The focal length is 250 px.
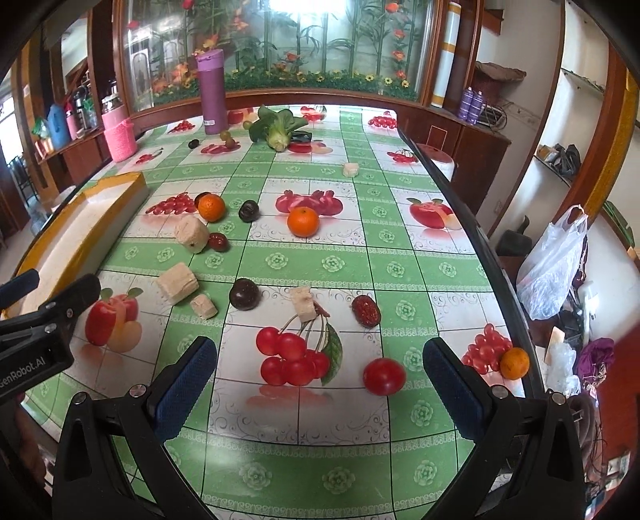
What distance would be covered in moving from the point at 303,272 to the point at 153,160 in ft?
1.500

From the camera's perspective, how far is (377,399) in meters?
0.164

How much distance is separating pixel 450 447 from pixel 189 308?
256mm

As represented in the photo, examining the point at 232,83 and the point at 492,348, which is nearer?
the point at 492,348

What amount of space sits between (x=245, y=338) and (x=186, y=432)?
95mm

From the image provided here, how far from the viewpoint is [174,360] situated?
6.69 inches

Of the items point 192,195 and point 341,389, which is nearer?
point 341,389

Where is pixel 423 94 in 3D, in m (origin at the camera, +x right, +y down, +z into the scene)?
(0.596, -0.972, 1.038)

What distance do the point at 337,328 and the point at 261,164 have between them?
31.1 centimetres

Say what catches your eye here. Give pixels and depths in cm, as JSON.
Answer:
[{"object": "pale chunk", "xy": [302, 304], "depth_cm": 18.7}, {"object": "dark red date", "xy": [366, 311], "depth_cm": 19.6}, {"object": "red tomato", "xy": [383, 376], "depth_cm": 15.9}, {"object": "dark plum", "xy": [245, 293], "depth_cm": 19.9}, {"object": "tabletop", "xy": [332, 249], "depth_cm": 26.5}]

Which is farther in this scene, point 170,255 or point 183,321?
point 170,255

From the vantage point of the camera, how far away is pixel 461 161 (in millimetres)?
1173

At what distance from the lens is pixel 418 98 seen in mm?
1078

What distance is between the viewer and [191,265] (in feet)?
0.778

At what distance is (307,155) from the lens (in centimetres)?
41.9

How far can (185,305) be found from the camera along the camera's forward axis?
204 mm

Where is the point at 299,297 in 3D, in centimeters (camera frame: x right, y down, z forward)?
(-1.4, 2.3, 18.9)

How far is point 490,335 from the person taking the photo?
20.0cm
